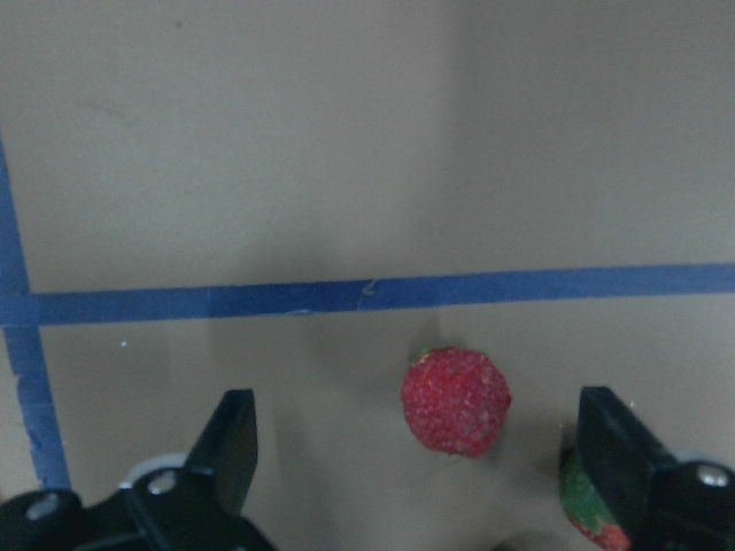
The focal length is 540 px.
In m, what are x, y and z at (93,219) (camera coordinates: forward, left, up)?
(0.144, 0.076, 0.014)

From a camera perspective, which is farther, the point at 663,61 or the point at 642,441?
the point at 663,61

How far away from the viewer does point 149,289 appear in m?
0.151

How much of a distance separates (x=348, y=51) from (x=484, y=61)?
0.117 ft

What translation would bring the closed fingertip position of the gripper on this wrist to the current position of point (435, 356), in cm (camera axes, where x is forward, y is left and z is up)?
(-0.7, -0.5, 1.5)

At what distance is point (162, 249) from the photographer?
148 millimetres

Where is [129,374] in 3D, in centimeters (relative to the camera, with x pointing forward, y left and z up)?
(15.8, 7.3, -3.0)

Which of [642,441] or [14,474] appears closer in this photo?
[642,441]

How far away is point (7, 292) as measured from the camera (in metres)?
0.148

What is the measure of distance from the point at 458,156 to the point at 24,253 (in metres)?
0.121

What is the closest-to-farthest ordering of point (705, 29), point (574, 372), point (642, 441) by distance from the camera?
point (642, 441)
point (705, 29)
point (574, 372)

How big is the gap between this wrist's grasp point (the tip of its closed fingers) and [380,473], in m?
0.034

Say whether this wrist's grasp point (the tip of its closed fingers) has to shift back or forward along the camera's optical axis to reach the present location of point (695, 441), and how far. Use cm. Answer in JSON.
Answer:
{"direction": "forward", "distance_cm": 2.7}

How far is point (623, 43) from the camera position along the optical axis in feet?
0.472

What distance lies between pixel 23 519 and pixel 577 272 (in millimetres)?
146

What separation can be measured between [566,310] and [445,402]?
2.06 inches

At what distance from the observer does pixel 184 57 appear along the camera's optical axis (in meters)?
0.135

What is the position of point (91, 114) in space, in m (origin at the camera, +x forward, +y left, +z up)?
(0.136, 0.073, 0.041)

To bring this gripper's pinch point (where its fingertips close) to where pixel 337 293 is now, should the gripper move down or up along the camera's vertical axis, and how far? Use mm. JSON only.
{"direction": "up", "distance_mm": 33}

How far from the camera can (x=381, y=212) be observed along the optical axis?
0.151 meters

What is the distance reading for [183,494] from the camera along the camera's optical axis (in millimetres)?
98

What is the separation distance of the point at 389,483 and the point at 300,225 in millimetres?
92

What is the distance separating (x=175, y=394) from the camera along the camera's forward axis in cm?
16.1

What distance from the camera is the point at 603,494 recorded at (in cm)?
12.9

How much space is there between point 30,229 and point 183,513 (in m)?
0.095

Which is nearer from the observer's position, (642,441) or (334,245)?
(642,441)

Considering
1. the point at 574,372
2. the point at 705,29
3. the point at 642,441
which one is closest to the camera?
the point at 642,441
